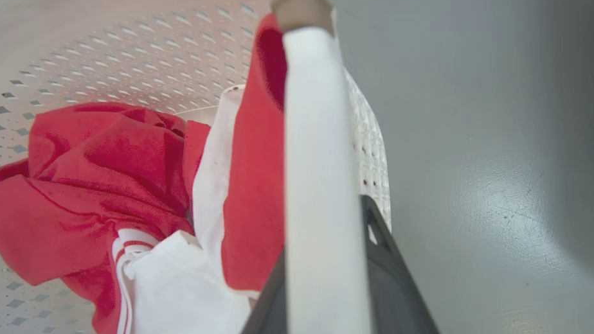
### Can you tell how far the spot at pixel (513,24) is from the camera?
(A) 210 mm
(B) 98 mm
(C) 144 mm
(A) 210 mm

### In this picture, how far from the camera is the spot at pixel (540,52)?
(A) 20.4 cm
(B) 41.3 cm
(A) 20.4 cm

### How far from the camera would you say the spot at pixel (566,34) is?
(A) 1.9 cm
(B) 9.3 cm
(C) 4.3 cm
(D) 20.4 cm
(D) 20.4 cm

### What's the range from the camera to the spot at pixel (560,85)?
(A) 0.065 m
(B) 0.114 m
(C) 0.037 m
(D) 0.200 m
(D) 0.200 m

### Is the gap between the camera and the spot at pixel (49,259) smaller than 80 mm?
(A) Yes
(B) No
(B) No

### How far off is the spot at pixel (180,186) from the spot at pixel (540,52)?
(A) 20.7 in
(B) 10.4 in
(B) 10.4 in

